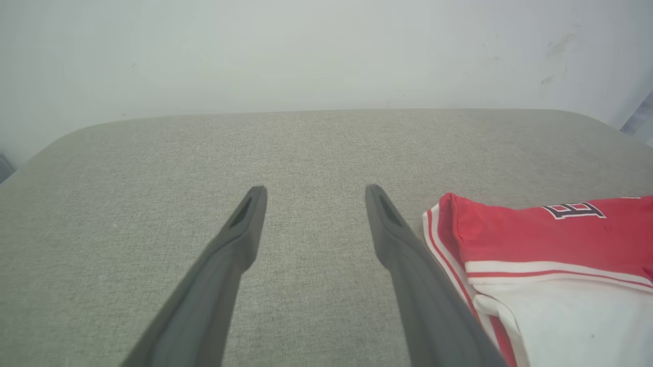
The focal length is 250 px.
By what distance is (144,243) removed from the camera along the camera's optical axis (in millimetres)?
214

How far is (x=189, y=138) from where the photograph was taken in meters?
0.357

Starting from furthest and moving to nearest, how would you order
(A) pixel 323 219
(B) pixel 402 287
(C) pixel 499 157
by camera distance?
(C) pixel 499 157, (A) pixel 323 219, (B) pixel 402 287

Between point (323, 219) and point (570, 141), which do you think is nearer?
point (323, 219)

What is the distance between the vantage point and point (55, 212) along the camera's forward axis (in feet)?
0.788

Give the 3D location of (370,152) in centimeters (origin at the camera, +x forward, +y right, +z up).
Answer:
(33.6, 6.0, 3.0)

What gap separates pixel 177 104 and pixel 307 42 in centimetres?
33.1

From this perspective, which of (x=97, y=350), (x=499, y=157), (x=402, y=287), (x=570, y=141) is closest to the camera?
(x=402, y=287)

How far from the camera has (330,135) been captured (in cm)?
37.6

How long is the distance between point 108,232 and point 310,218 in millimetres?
187

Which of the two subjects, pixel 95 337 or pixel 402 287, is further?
pixel 95 337

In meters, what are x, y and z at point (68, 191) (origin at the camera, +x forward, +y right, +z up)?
(0.262, -0.284, -0.019)

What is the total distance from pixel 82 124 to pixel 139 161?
436 millimetres

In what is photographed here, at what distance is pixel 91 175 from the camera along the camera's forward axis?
28.5 centimetres

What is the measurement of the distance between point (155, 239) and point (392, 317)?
208mm

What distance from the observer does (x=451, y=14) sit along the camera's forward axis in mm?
549

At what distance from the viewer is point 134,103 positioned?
55.6 cm

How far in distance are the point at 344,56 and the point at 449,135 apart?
0.315m

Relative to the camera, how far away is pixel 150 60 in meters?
0.509

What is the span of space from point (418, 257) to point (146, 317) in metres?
0.200

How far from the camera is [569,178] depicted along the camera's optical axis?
1.035 ft

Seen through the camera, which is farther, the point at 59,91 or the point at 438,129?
the point at 59,91

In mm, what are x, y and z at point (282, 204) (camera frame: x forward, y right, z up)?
(255, -44, -31)
